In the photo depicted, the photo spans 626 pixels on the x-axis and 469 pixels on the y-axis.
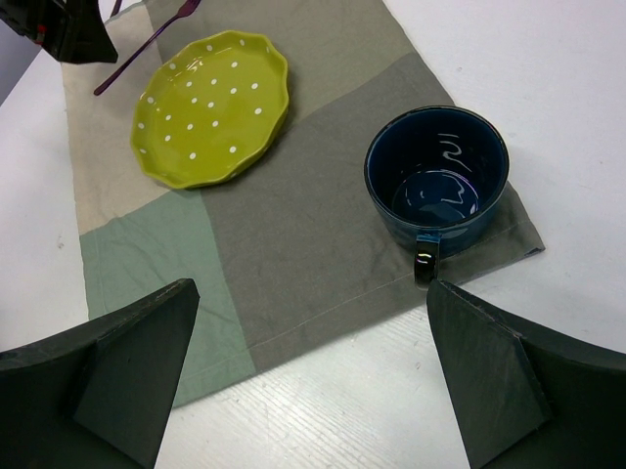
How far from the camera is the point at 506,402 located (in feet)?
0.286

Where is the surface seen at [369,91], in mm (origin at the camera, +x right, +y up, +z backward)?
(58, 138, -373)

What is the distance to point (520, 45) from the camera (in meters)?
0.344

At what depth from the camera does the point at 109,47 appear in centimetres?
43.8

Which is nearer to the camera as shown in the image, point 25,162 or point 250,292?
point 250,292

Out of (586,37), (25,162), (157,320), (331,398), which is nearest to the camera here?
(157,320)

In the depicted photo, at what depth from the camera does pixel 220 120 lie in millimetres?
419

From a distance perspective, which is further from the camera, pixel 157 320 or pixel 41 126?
pixel 41 126

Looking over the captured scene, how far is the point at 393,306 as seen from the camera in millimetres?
301

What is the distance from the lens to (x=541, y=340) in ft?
0.273

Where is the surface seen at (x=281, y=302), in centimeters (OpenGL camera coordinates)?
(-2.4, -6.0, -33.4)

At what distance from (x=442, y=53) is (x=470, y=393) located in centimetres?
34.8

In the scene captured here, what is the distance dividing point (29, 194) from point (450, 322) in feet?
1.817

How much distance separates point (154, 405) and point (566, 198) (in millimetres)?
312

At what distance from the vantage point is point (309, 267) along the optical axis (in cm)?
33.6

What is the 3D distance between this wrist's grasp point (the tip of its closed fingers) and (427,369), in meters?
0.181

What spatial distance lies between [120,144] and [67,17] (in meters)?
0.137

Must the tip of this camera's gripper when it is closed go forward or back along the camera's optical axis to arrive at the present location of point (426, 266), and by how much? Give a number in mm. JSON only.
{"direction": "forward", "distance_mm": 93}

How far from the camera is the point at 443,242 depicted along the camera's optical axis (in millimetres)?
259

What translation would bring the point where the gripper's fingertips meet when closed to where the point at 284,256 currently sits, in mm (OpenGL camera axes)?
(-23, 0, -198)

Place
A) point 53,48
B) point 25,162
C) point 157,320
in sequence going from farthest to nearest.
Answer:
1. point 25,162
2. point 53,48
3. point 157,320

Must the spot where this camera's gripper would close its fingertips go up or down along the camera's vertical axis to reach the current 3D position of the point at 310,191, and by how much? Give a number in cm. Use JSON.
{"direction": "up", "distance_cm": 5.9}

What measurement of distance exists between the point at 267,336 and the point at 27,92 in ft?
1.782

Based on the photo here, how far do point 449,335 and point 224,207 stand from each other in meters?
0.298

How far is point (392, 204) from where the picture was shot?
0.326 metres

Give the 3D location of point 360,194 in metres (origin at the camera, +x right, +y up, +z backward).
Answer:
(0.045, 0.034, -0.343)

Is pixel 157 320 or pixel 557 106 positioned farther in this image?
pixel 557 106
